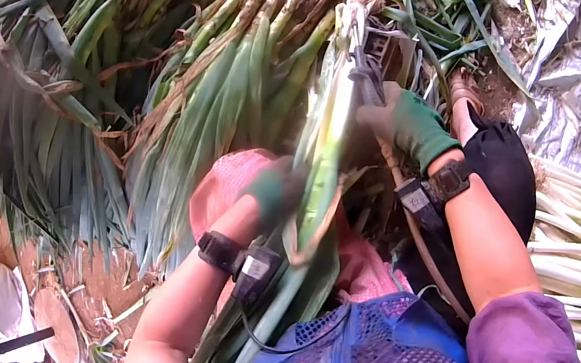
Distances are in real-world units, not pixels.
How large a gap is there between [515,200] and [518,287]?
0.361 ft

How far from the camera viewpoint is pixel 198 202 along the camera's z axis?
53.8 cm

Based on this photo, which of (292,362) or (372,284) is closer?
(292,362)

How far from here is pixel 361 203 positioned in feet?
2.565

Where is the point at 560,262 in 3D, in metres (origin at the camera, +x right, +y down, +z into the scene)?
(0.637, 0.178, 0.526)

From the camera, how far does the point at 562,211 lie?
22.62 inches

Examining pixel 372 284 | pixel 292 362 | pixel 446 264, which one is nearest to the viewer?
pixel 292 362

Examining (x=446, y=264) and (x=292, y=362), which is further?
(x=446, y=264)

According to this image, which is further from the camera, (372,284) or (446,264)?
(372,284)

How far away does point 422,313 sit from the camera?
29.6 centimetres

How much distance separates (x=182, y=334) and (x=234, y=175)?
0.840 ft

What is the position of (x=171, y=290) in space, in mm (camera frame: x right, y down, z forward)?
(-136, 122, 329)

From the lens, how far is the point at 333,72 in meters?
0.518

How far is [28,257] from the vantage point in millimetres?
1187

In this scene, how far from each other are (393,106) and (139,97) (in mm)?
539

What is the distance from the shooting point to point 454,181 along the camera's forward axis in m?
0.321

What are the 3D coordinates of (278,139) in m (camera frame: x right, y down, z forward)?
(-0.024, -0.080, 0.604)

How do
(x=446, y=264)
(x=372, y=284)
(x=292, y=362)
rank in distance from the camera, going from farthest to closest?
(x=372, y=284) > (x=446, y=264) > (x=292, y=362)

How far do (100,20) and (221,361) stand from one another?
64.6cm

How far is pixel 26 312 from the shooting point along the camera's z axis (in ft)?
3.821

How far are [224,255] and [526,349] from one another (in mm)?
327

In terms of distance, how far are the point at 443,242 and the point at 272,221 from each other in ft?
0.712

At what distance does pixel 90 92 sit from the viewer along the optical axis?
1.741ft
